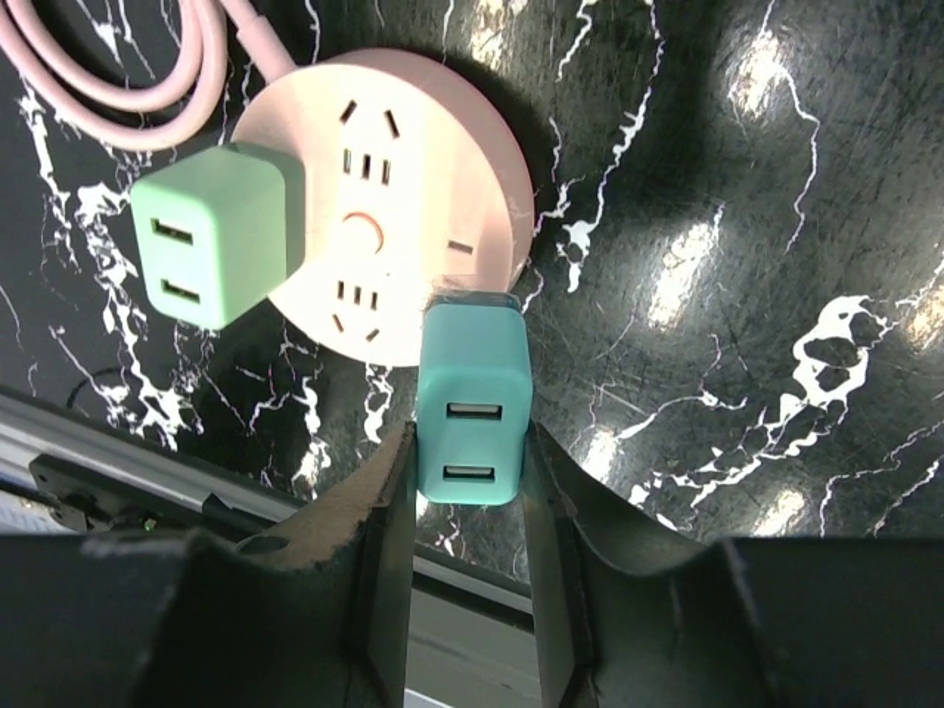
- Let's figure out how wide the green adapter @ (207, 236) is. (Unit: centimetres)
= 4.0
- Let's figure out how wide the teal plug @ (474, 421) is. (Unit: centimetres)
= 2.5
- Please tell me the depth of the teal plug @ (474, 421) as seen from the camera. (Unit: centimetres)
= 13.0
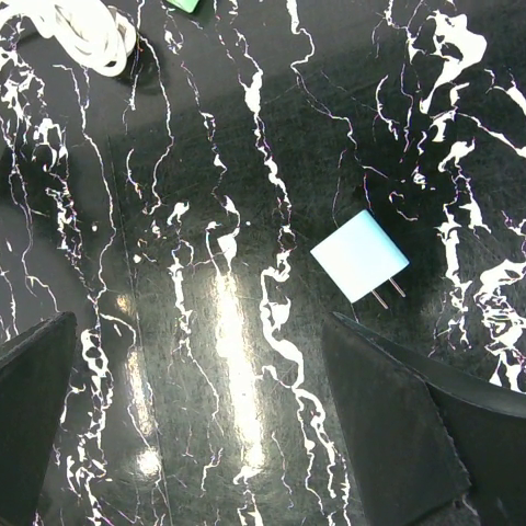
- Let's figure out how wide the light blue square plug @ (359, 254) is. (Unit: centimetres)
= 4.1
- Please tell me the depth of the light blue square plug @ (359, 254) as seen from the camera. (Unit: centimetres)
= 25.8
